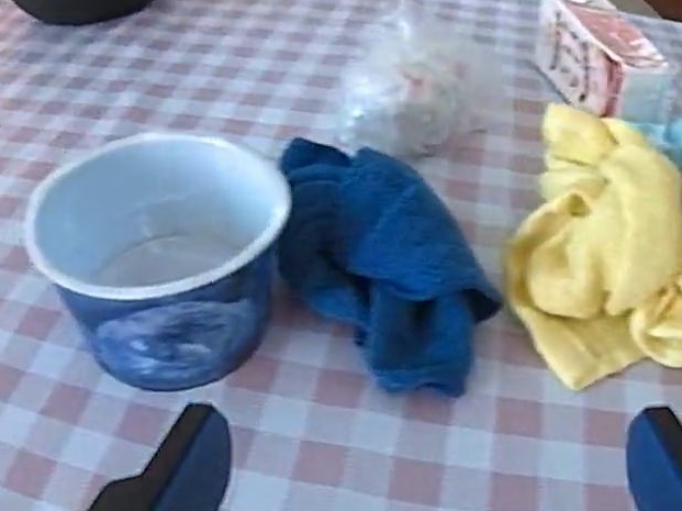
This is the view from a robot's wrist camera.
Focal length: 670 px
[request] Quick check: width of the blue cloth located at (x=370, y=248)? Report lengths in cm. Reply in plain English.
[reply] Width-wise, the blue cloth located at (x=370, y=248) comes in at 5 cm.
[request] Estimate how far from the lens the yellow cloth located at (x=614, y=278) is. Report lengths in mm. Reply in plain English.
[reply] The z-distance from the camera to the yellow cloth located at (x=614, y=278) is 220 mm.
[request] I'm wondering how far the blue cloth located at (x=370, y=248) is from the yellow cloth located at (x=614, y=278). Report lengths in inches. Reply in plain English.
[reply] The yellow cloth located at (x=614, y=278) and the blue cloth located at (x=370, y=248) sit about 3 in from each other.
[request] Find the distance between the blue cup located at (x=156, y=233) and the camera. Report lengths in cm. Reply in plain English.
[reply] Along the camera's viewing axis, the blue cup located at (x=156, y=233) is 24 cm out.
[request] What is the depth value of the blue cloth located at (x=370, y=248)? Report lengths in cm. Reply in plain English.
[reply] Along the camera's viewing axis, the blue cloth located at (x=370, y=248) is 21 cm out.
